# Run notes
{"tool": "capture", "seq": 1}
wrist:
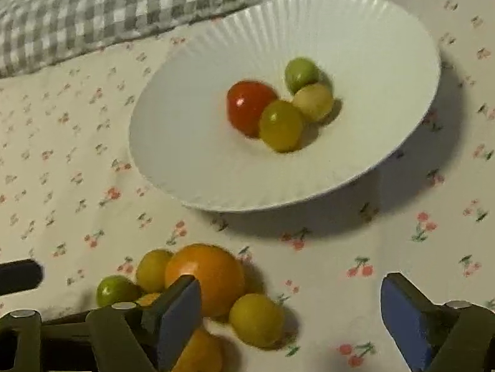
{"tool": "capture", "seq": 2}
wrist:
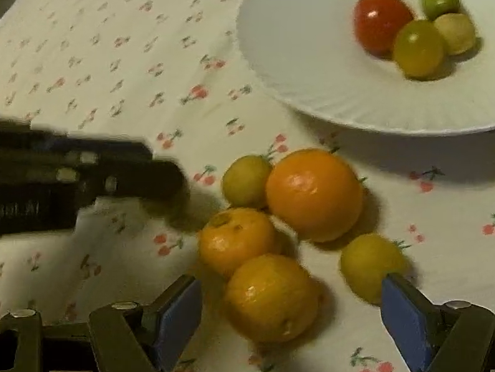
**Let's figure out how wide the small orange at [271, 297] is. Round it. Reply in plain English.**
Measured across, the small orange at [271, 297] comes to 4 cm.

